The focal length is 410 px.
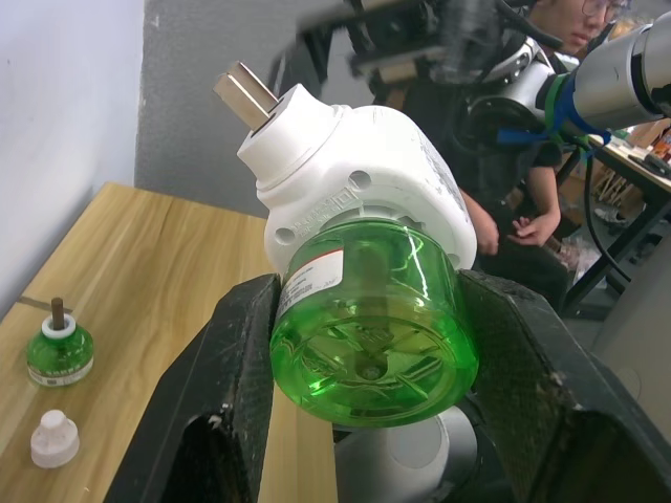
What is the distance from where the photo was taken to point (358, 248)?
3.41 inches

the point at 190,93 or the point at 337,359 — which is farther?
the point at 190,93

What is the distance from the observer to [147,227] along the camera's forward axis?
0.41 m

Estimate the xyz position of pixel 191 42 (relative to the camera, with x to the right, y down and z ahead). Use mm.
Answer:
(-205, -293, 572)

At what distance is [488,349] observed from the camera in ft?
0.26

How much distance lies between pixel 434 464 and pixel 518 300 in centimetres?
31.3

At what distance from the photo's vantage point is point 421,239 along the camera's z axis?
90 millimetres

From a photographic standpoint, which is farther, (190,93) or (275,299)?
(190,93)

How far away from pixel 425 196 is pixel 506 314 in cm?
3.7

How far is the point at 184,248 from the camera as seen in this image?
1.316 ft

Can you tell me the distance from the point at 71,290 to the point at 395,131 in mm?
313

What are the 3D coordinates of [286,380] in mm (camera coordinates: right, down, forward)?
(-11, 28, 87)

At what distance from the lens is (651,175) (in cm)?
113.4

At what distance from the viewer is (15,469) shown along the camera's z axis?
8.68 inches

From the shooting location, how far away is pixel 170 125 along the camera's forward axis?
2.084ft

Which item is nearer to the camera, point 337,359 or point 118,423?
point 337,359

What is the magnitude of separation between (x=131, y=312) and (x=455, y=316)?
30.9 centimetres

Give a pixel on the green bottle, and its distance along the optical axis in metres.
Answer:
(371, 342), 0.080 metres
